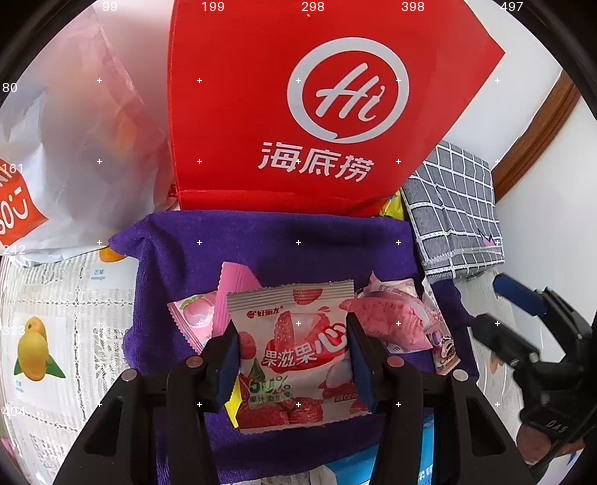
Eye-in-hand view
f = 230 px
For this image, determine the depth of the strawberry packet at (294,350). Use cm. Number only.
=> 9.6
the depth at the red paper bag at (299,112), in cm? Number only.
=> 12.6
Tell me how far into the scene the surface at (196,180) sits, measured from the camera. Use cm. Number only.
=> 16.4
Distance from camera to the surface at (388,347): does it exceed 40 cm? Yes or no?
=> no
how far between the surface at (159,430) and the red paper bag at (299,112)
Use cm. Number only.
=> 23.3
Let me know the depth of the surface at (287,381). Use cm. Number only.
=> 9.1
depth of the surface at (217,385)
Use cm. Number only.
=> 6.8
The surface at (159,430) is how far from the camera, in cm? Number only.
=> 10.3
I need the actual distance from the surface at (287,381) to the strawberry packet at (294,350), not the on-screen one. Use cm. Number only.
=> 1.4
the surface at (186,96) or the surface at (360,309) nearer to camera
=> surface at (186,96)
